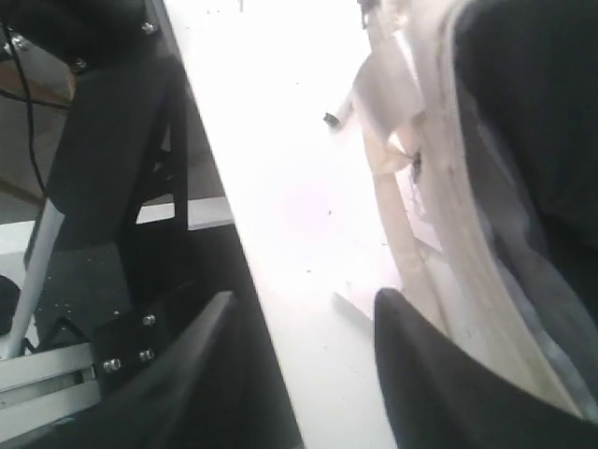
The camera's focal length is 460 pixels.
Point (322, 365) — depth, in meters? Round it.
0.34 meters
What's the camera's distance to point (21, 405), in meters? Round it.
0.25 meters
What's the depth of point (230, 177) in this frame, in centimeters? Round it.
39 centimeters
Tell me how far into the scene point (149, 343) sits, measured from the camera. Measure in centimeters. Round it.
33 centimeters
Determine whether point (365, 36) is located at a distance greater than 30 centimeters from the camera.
yep
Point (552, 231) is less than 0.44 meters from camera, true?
yep
